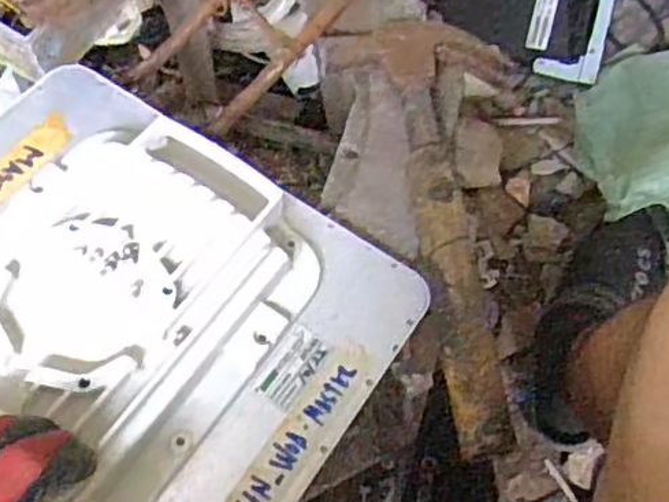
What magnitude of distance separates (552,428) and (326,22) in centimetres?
48.2

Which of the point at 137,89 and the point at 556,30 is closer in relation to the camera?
the point at 137,89

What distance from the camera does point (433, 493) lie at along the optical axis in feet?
2.550

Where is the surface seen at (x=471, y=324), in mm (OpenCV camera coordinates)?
(80, 43, 456)

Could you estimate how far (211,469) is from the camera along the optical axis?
0.415 m

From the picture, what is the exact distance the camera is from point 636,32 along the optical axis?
3.341 ft

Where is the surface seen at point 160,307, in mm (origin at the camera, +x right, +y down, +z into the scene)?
(-95, 31, 422)

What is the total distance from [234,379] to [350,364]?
0.069 metres

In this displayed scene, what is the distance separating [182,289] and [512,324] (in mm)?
508

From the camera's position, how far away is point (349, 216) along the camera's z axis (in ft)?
1.704

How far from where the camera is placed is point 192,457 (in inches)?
16.38

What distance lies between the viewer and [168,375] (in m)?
0.408

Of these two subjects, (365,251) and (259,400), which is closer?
(259,400)

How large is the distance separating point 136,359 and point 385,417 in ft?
1.418

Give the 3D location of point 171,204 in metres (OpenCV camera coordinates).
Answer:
(-0.096, -0.027, 0.458)

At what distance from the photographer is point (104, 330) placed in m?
0.417

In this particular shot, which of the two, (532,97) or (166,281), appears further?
(532,97)

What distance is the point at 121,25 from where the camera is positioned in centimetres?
57.1

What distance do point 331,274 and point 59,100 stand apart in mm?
225

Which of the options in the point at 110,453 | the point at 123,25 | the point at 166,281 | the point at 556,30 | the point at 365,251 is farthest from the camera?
the point at 556,30

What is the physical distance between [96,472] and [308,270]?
6.87 inches

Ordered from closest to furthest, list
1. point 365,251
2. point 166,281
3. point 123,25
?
point 166,281
point 365,251
point 123,25

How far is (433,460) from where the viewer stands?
78.0 cm
